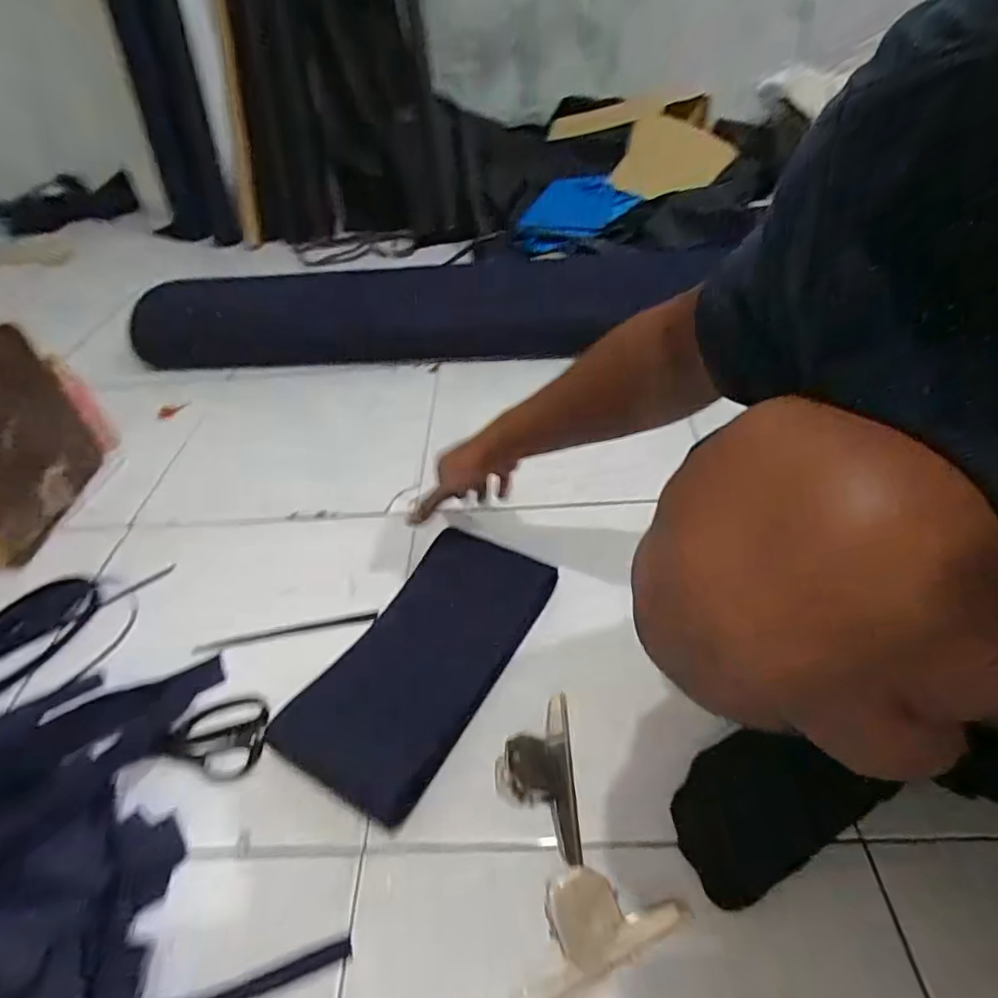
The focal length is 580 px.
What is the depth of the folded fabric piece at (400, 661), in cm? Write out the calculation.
Edge pixels: (492, 542), (326, 789)
Real size ≈ 30.1 cm
Size in the image = √((492 - 326)² + (789 - 542)²) = 298 px
Distance = focal length × real size / size in the image = 580 × 30.1 / 298 = 58.6 cm
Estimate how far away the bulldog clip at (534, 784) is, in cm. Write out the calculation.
Edge pixels: (554, 695), (573, 867)
Real size ≈ 14.9 cm
Size in the image = √((573 - 554)² + (867 - 695)²) = 173 px
Distance = focal length × real size / size in the image = 580 × 14.9 / 173 = 50.0 cm
